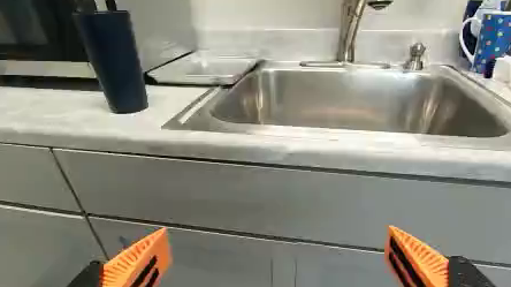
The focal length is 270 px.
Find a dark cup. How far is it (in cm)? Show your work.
Location: (113, 61)
Edge pixels: (90, 65), (137, 54)
Size in pixels = sqrt((137 - 90)^2 + (65 - 54)^2) = 48 px
Physical size: about 8.1 cm
Depth = focal length * physical size / size in pixels = 270 * 8.1 / 48 = 45.6 cm
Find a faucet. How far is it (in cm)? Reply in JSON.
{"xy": [353, 14], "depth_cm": 69.1}
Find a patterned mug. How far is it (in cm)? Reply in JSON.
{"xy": [497, 37], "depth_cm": 65.3}
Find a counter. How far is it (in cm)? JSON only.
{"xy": [24, 120], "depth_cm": 49.9}
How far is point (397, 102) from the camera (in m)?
0.785
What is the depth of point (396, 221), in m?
0.447
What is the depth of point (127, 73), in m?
0.486
